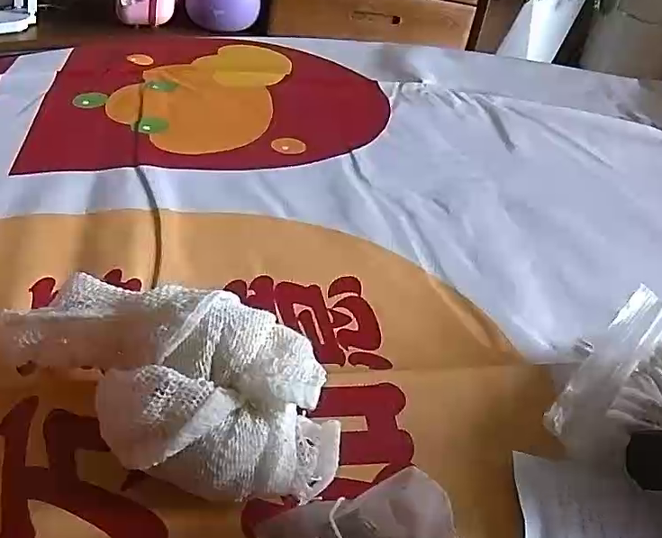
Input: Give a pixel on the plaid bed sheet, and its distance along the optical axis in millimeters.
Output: not in view
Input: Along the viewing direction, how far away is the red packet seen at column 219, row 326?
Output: no red packet in this image
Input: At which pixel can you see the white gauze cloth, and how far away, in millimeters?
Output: column 200, row 405, 151 mm
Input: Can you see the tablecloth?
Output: yes
